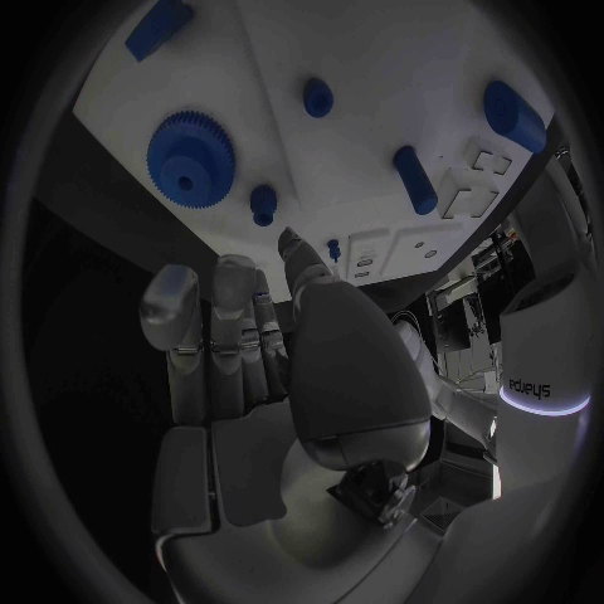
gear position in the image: column 190, row 154
